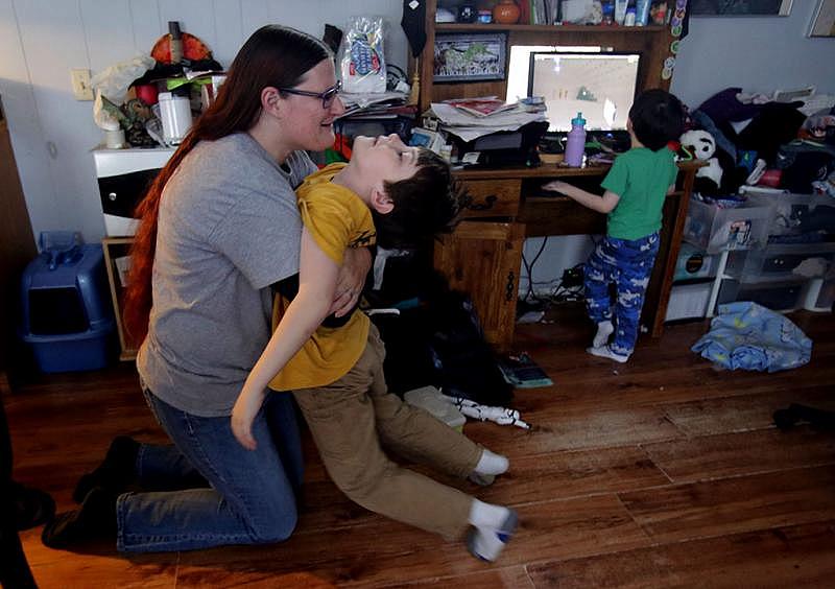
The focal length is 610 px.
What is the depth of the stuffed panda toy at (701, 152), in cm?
283.6
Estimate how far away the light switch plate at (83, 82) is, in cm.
245.7
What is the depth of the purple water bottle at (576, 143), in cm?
251.8
